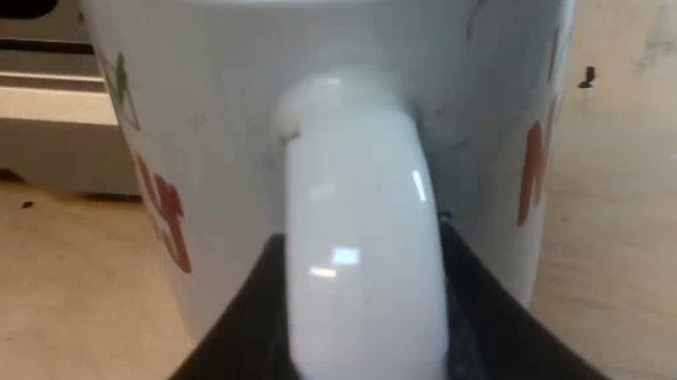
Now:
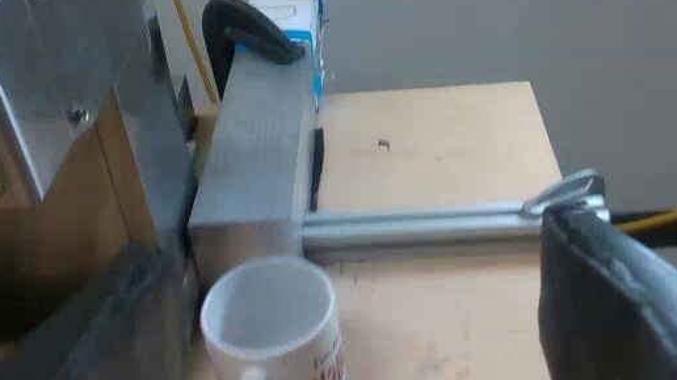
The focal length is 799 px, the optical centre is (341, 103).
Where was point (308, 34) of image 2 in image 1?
out of view
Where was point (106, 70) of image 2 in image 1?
out of view
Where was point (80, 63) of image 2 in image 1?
out of view
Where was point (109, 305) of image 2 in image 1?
on the gripper
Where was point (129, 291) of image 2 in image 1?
on the gripper
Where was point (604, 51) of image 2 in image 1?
out of view
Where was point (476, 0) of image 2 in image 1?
out of view
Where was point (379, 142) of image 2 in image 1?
out of view
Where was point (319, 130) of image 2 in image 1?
out of view
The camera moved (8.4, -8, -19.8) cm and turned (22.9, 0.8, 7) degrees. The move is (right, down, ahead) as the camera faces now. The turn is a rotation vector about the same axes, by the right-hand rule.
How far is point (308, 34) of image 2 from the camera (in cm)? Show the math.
Match in image 1: out of view, so can't triangulate
Estimated depth ≈ 79.1 cm
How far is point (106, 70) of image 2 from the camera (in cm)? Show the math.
Match in image 1: out of view, so can't triangulate
Estimated depth ≈ 46.5 cm
